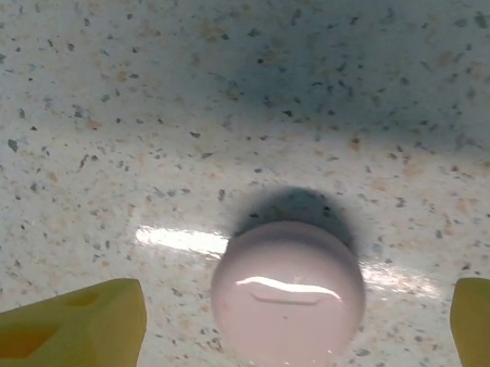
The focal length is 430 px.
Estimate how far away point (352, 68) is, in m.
0.130
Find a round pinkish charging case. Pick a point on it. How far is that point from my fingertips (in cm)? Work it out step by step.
Where the fingertips would meet: pixel (296, 300), depth ≈ 9.3 cm
Round pinkish charging case: pixel (287, 283), depth ≈ 12.6 cm
Forward = object depth - fingertip depth = 12.6 - 9.3 = 3.3 cm
Right of the fingertips ≈ -0.2 cm
Down from the fingertips ≈ 0.7 cm
Straight-line distance = √(forward² + right² + down²) = √(3.3² + (-0.2)² + 0.7²) = 3.4 cm
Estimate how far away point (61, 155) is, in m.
0.143
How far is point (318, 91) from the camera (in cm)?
13.2
